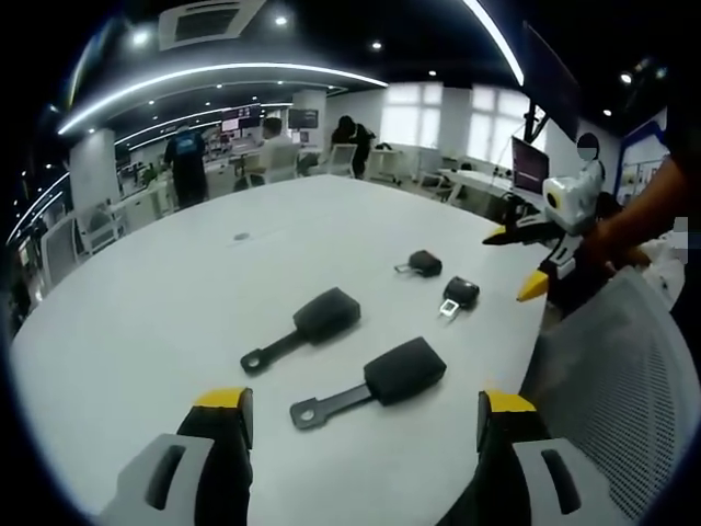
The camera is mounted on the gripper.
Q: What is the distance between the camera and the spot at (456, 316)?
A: 315 mm.
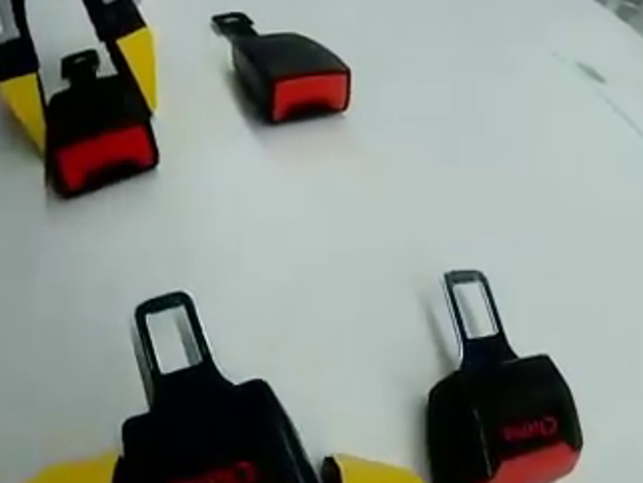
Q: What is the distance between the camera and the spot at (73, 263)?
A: 156 mm.
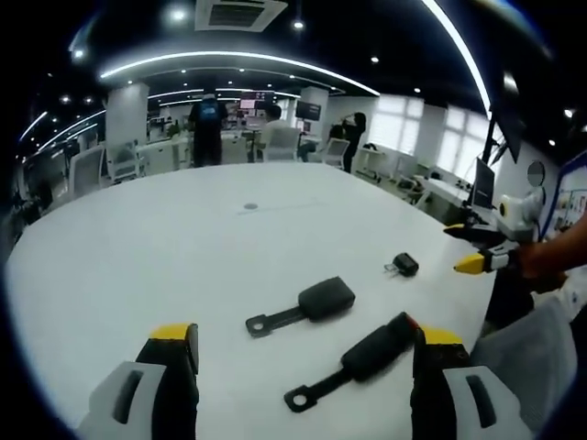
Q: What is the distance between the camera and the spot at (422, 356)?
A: 66 mm.
